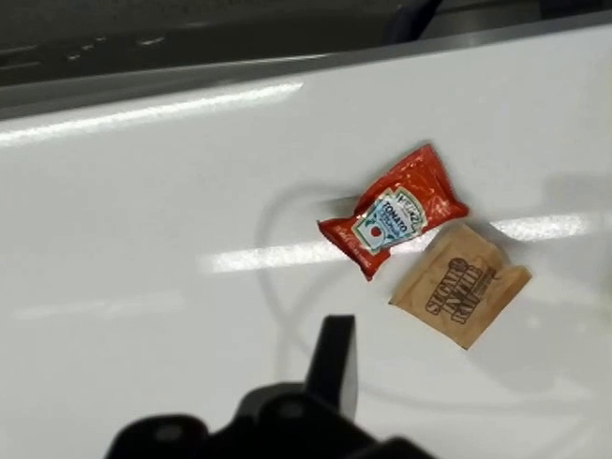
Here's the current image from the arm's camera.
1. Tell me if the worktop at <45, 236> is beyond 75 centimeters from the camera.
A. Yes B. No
B.
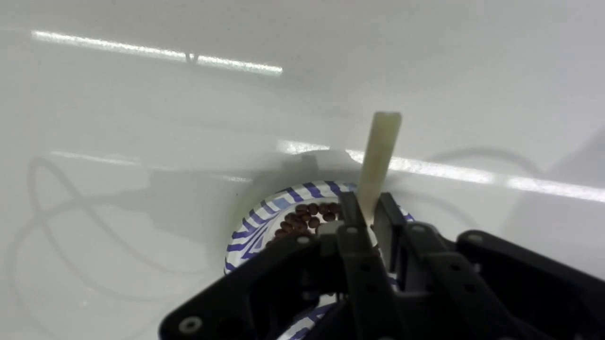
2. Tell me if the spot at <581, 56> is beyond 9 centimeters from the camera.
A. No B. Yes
B.
